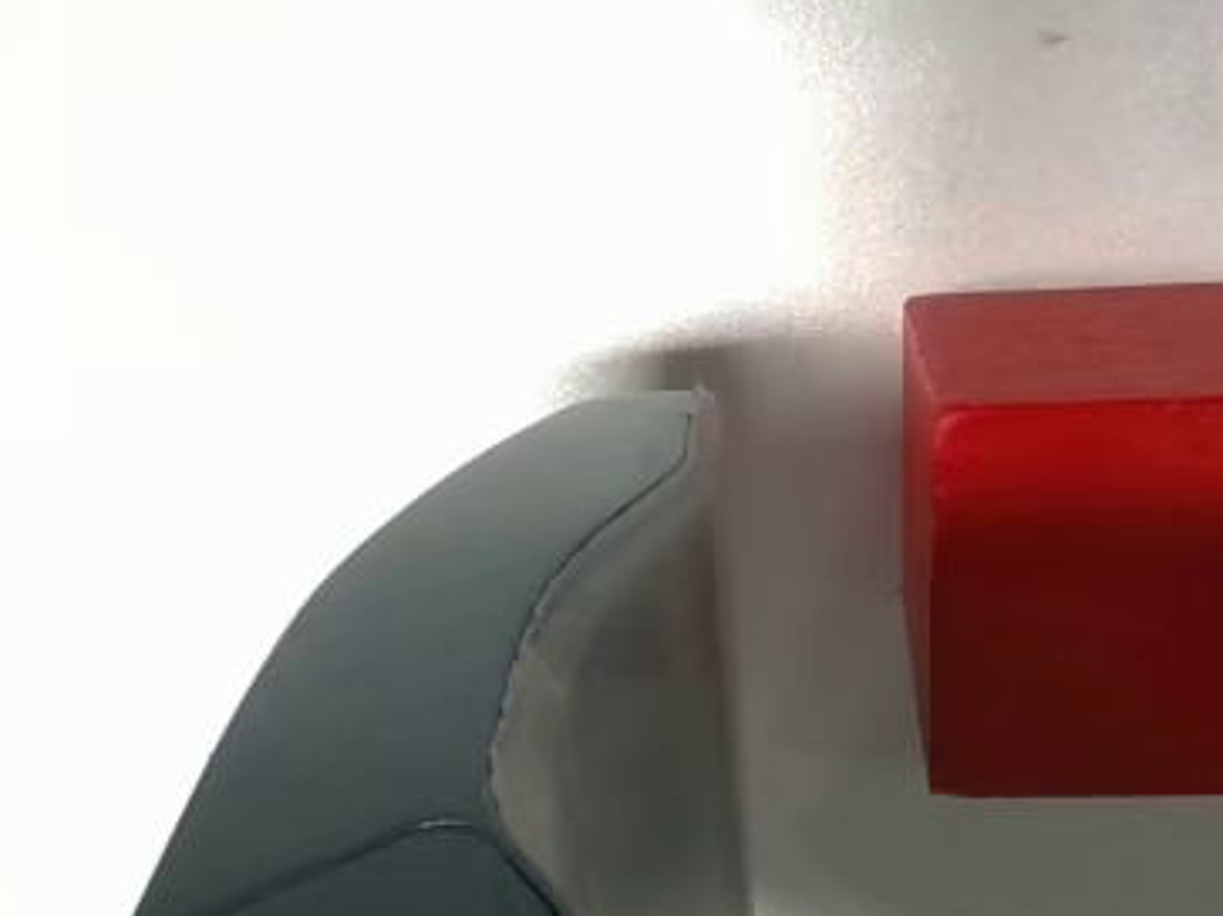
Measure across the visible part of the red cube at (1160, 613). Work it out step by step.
Physical span: about 5.3 cm
Endpoints: (1160, 287), (1160, 793)
Span in pixels = 793 - 287 = 506 px
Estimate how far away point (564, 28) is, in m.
0.14
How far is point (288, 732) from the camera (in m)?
0.09
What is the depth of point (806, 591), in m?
0.16
